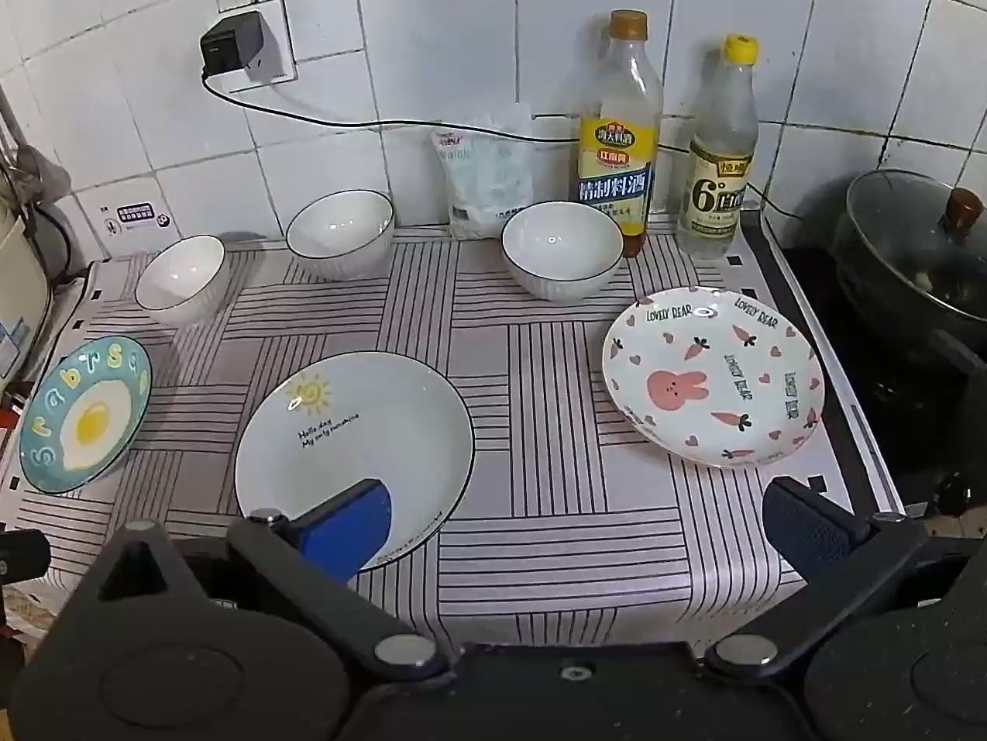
In reality, the carrot-and-rabbit printed plate located at 710,370 is 0.206 meters wide.
From the oil bottle located at 620,115 to the egg plate located at 86,409 it is 0.651 meters.
